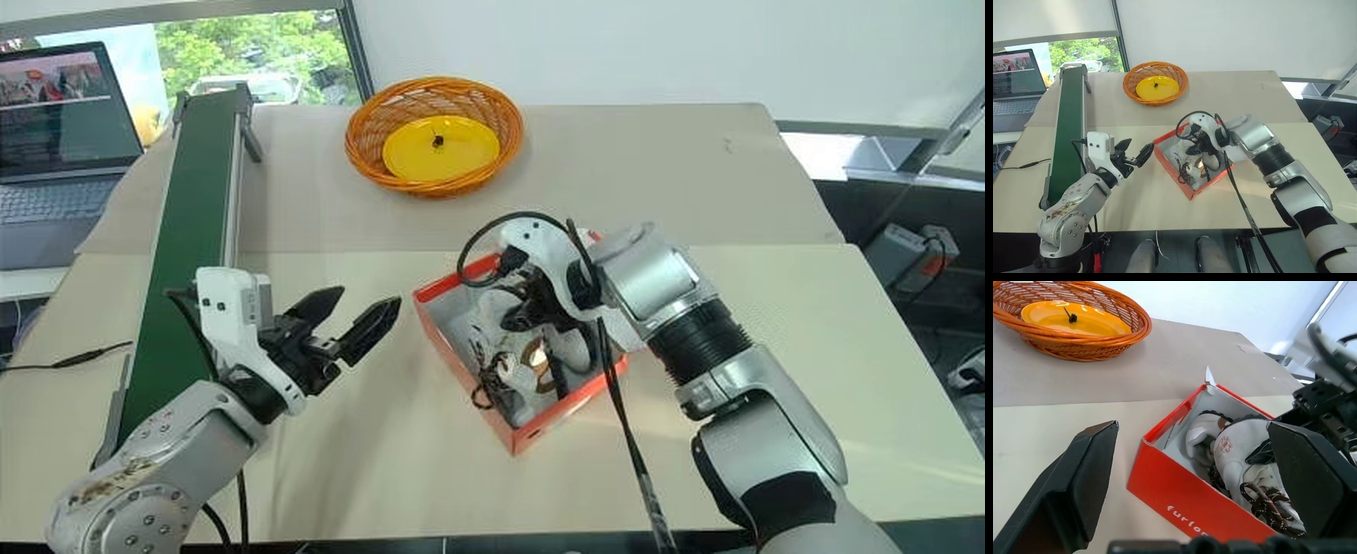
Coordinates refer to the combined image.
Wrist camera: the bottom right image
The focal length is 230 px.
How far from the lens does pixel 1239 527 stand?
7.16 inches

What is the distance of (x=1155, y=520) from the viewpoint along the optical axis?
0.227 m

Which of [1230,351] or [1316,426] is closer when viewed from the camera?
[1316,426]

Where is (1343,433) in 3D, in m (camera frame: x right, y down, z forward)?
(0.126, 0.012, 0.166)

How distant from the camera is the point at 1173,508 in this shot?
21.7cm

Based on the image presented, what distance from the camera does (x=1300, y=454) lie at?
79 millimetres

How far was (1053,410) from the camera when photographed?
288 millimetres

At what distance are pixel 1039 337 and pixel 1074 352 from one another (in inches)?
2.49

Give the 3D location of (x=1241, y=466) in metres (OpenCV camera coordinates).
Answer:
(0.064, 0.047, 0.215)

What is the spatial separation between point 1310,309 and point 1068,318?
1066mm

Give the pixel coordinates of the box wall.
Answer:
(1186, 492)

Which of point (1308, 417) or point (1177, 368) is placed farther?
point (1177, 368)

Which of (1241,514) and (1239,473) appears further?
(1239,473)

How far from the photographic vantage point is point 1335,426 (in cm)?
17.0

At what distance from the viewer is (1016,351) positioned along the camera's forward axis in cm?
34.6

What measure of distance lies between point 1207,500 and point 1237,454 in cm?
5.9

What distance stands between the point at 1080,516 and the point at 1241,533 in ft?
0.527

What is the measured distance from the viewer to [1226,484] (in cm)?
22.3
